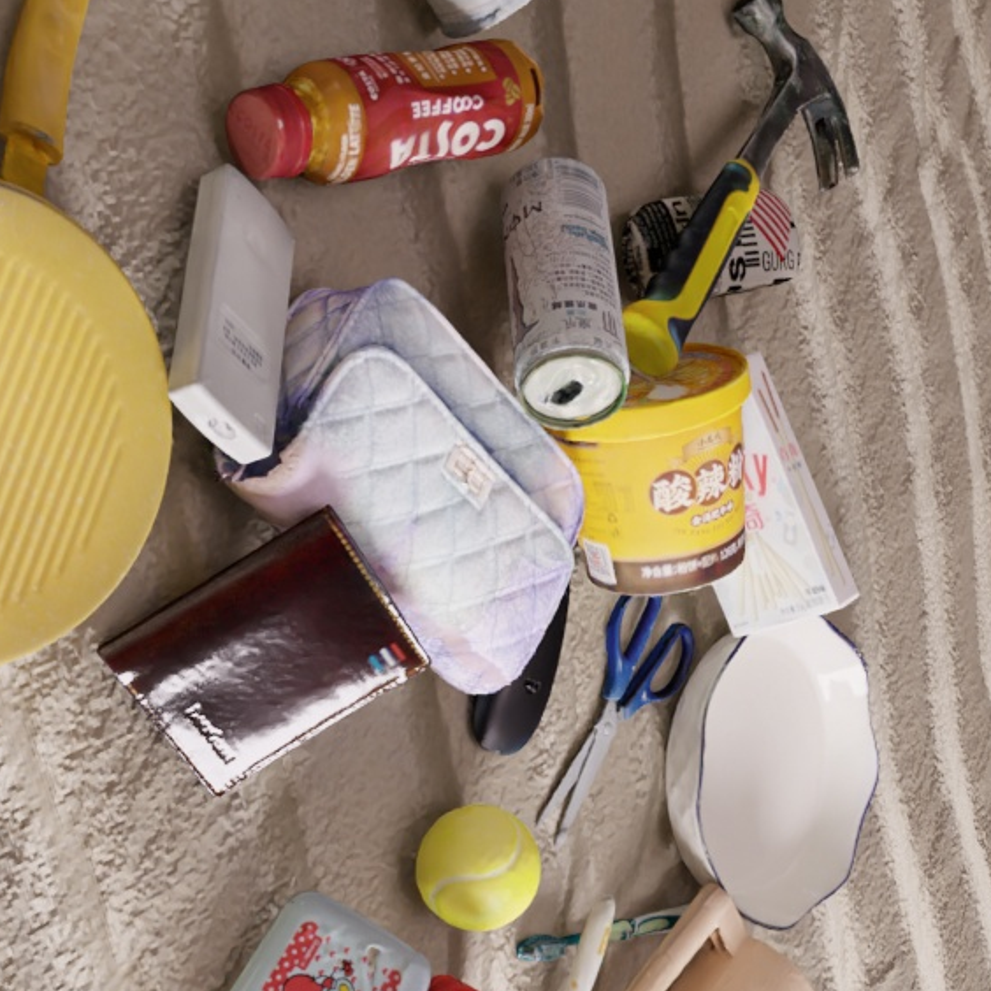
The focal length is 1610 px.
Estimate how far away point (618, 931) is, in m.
0.968
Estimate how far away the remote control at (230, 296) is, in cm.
71.4
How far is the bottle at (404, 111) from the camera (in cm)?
78.4
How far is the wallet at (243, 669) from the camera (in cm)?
73.3
